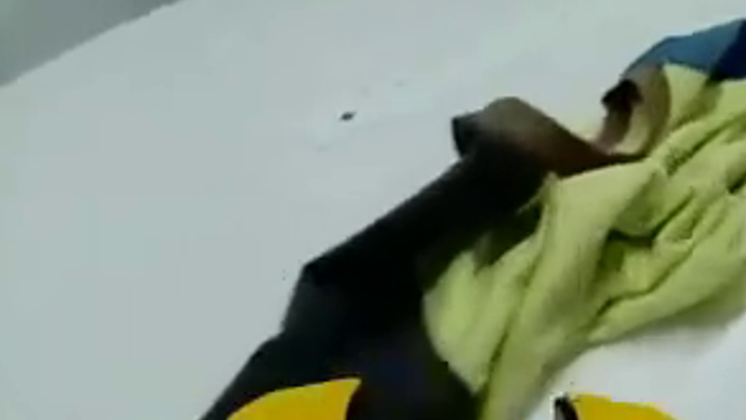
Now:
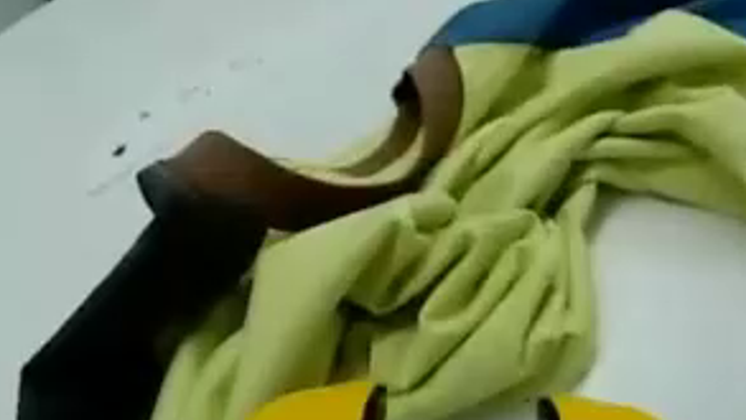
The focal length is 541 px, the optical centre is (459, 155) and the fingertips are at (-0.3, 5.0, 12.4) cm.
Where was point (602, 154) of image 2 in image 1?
out of view
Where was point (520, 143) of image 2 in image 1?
[712, 142]
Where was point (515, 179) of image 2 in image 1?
[712, 165]
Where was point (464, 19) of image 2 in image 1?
[664, 47]
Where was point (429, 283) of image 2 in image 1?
[664, 219]
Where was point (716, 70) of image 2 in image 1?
out of view
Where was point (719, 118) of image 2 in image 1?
out of view
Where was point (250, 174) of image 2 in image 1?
[538, 132]
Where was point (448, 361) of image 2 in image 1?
[674, 271]
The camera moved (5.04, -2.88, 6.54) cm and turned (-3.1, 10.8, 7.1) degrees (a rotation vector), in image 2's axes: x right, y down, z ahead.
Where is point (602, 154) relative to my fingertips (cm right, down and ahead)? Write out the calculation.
In image 1: out of view, so can't triangulate
Estimated depth ≈ 19.1 cm
Right of the camera ≈ 5.2 cm
Down from the camera ≈ 0.0 cm
From the fingertips = (right, down, depth) - fingertips = (5.2, 0.0, 19.1) - (-0.3, 5.0, 12.4) = (5.5, -5.0, 6.7) cm
Would closing now pinch that exact spot? no
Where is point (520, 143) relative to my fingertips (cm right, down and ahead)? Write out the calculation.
In image 1: (712, 142)
Lens distortion: too large to triangulate
Estimated depth ≈ 19.3 cm
Right of the camera = (x - centre x) · depth / focal length = (520 - 459) · 19.3 / 541 = 2.2 cm
Down from the camera = (y - centre y) · depth / focal length = (143 - 155) · 19.3 / 541 = -0.4 cm
From the fingertips = (right, down, depth) - fingertips = (2.2, -0.4, 19.3) - (-0.3, 5.0, 12.4) = (2.5, -5.4, 6.9) cm
Would closing now pinch that exact spot? no
